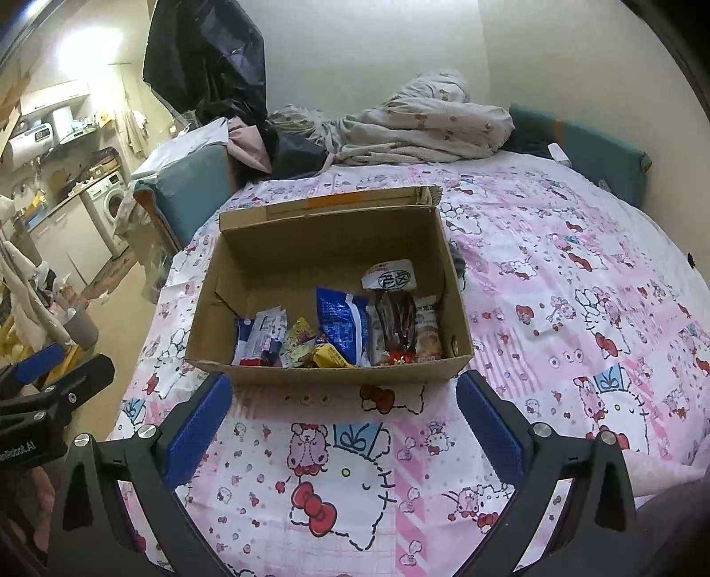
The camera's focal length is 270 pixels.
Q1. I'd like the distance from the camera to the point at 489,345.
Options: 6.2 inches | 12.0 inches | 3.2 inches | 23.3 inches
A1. 12.0 inches

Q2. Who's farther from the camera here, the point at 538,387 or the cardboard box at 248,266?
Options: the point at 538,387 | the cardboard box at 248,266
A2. the cardboard box at 248,266

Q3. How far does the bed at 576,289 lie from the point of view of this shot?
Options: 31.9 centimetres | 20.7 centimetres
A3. 31.9 centimetres

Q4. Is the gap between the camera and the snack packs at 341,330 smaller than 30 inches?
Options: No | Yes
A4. Yes

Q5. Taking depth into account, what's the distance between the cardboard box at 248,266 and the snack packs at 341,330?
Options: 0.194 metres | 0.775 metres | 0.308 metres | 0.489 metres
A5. 0.194 metres

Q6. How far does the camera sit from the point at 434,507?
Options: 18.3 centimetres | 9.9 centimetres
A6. 18.3 centimetres

